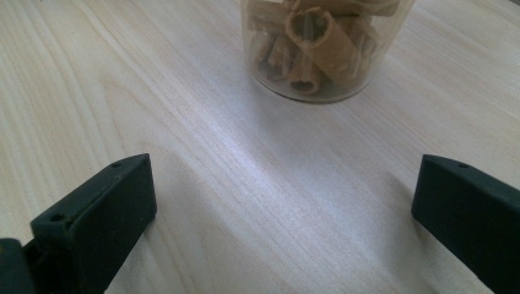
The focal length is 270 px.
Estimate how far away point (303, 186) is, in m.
0.100
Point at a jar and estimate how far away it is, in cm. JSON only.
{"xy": [318, 41], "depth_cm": 9.2}
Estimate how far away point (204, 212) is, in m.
0.096
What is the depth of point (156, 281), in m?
0.086
